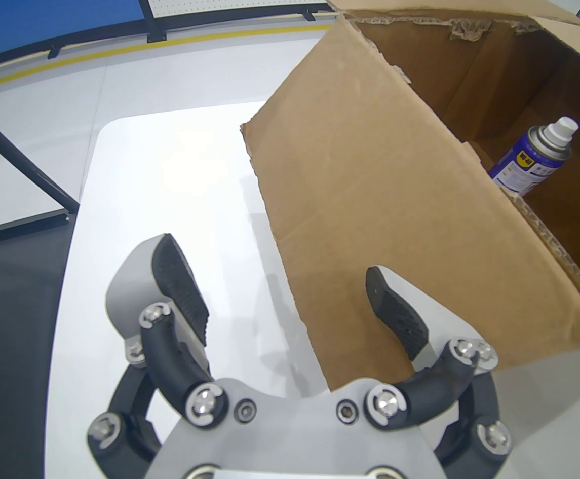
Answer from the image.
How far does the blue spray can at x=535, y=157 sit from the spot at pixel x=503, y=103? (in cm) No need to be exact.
12 centimeters
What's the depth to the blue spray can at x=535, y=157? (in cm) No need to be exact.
20 centimeters
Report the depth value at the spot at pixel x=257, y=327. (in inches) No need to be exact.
9 inches
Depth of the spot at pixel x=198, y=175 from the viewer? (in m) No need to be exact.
0.30 meters
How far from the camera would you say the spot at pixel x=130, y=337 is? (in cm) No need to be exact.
8 centimeters
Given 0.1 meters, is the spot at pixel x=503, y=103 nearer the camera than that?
nope
